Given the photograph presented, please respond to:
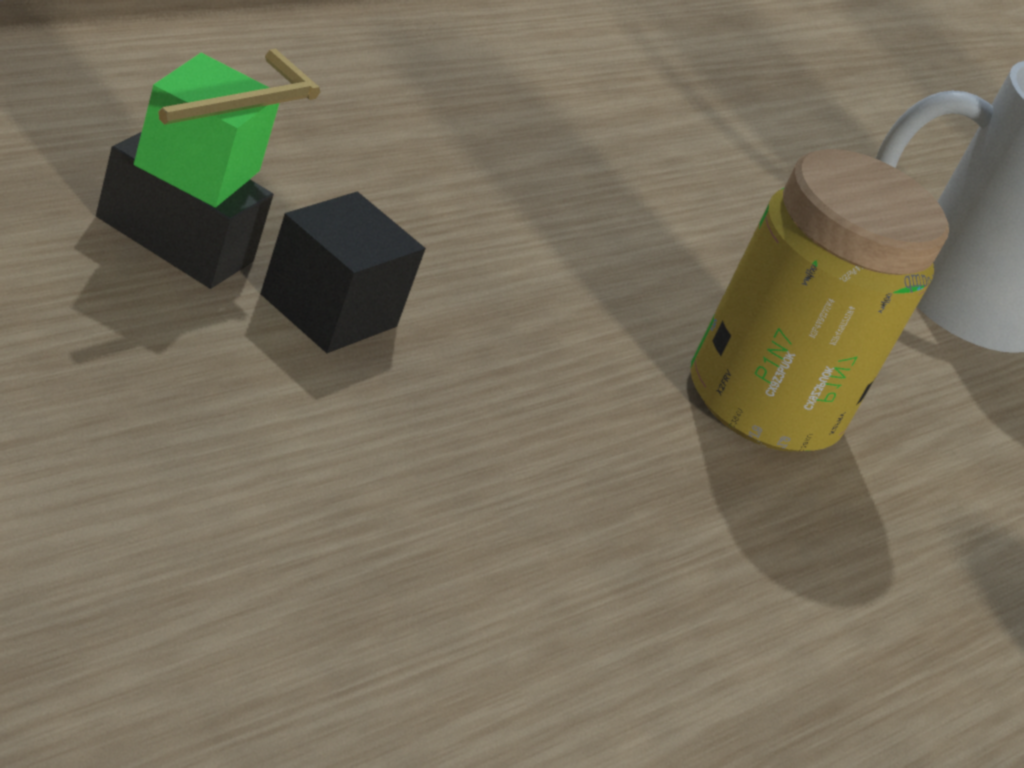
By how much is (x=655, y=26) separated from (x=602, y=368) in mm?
324

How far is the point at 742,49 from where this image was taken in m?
1.007

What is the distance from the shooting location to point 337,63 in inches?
33.48

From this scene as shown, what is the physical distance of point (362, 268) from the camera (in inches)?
26.10

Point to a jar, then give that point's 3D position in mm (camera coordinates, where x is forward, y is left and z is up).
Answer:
(818, 300), at (679, -112, 31)

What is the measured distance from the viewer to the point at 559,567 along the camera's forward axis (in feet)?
2.074

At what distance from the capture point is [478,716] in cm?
56.7

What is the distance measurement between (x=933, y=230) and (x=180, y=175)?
276 mm

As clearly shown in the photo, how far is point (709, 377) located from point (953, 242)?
172 mm

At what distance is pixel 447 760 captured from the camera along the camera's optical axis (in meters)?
0.549

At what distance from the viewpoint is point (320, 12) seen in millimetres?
883

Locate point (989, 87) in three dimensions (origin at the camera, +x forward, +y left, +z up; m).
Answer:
(1.078, -0.278, 0.173)

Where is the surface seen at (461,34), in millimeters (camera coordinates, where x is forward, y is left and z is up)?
(913, 25, 172)

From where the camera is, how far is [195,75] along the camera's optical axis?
0.669 metres

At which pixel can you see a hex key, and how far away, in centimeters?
[248,98], 65.9 centimeters

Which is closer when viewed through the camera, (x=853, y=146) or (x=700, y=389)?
(x=700, y=389)

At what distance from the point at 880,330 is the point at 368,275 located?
7.51 inches

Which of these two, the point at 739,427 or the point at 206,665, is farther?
the point at 739,427

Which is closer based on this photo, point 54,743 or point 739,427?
point 54,743
